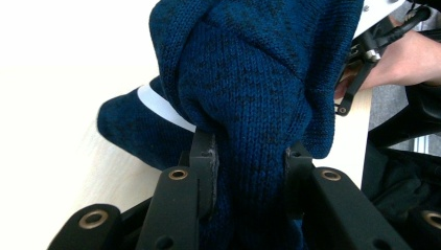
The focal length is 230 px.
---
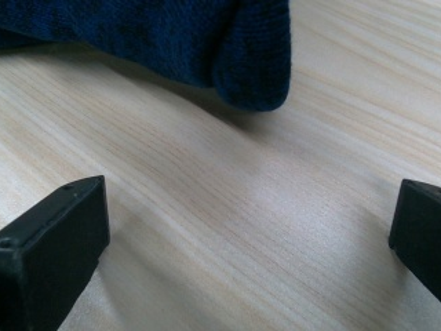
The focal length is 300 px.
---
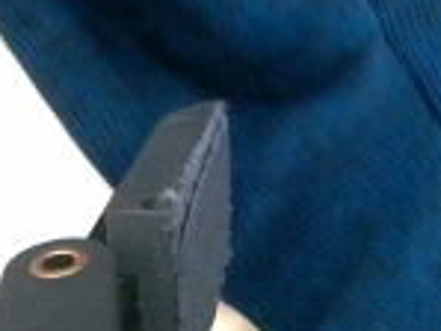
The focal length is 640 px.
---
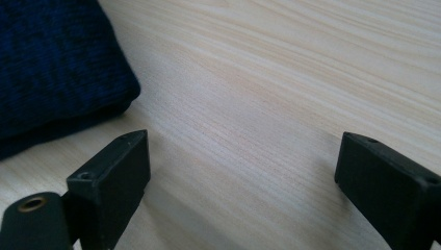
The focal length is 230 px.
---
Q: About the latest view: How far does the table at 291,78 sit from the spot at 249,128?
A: 42 mm
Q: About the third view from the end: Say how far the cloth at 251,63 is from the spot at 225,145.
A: 34 mm
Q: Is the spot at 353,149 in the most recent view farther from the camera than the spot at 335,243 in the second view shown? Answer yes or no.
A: no
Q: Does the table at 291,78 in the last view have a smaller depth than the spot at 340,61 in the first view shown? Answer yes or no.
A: no
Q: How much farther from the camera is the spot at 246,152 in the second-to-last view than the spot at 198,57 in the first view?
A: 66 mm
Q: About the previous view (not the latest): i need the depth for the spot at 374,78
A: 148 mm
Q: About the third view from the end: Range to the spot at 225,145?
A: 115 mm
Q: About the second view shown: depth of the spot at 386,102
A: 125 mm
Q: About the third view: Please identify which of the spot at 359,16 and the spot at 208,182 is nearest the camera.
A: the spot at 208,182
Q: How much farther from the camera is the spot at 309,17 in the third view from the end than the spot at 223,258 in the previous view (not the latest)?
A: 48 mm
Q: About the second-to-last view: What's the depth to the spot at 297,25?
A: 137 mm
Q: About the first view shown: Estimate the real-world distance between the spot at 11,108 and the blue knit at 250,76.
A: 250 mm
